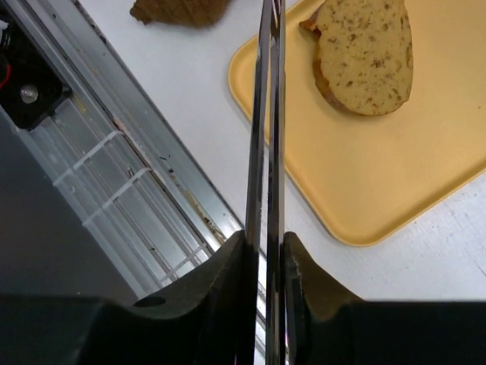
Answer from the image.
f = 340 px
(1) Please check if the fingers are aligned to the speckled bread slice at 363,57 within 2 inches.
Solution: no
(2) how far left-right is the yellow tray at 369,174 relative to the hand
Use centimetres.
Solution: Roughly 9.0 centimetres to the right for the yellow tray at 369,174.
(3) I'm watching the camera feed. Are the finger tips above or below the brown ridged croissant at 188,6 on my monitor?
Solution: The finger tips appear below the brown ridged croissant at 188,6 in the picture.
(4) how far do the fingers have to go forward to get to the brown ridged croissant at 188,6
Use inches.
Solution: Approximately 10.2 inches.
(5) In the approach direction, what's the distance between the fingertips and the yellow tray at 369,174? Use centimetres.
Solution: Roughly 14.2 centimetres ahead of the tips.
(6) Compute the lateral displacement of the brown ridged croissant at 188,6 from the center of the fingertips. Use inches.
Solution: Roughly 3.2 inches to the left for the brown ridged croissant at 188,6.
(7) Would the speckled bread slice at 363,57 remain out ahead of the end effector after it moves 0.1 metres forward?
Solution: yes
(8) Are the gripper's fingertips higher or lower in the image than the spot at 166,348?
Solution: The gripper's fingertips are higher in the image.
